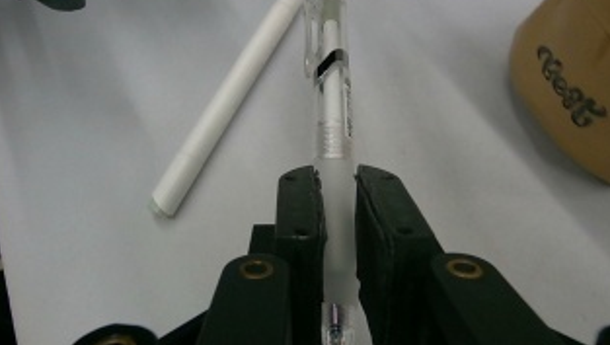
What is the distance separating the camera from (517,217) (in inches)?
6.43

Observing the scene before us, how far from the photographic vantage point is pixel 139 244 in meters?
0.182

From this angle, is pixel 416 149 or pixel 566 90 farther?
pixel 416 149

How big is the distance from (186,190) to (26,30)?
16.1 cm

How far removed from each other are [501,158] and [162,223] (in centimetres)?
14.6

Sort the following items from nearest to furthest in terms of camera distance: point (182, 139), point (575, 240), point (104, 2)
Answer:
point (575, 240) < point (182, 139) < point (104, 2)

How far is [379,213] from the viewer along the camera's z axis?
0.264ft

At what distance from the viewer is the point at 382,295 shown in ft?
0.243

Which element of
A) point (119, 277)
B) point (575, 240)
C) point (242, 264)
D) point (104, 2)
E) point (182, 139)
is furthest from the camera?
point (104, 2)

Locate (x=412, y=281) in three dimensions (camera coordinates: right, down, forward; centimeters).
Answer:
(1.8, 1.9, 7.3)

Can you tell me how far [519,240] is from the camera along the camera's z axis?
160 millimetres

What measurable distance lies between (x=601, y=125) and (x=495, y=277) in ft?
0.341

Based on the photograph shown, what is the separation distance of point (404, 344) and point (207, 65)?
0.178 meters

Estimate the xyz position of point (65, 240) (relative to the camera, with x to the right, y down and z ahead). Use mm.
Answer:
(-108, 31, 188)

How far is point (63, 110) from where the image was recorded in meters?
0.219

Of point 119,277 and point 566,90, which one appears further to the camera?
point 119,277

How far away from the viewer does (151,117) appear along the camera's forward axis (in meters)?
0.209

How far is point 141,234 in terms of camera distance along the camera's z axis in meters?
0.184

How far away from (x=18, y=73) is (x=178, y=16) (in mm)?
96

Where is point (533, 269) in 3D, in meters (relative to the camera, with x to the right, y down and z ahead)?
(0.083, 0.036, 0.155)

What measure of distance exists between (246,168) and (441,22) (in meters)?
0.117

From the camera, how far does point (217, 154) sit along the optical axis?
0.195 m

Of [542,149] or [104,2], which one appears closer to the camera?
[542,149]
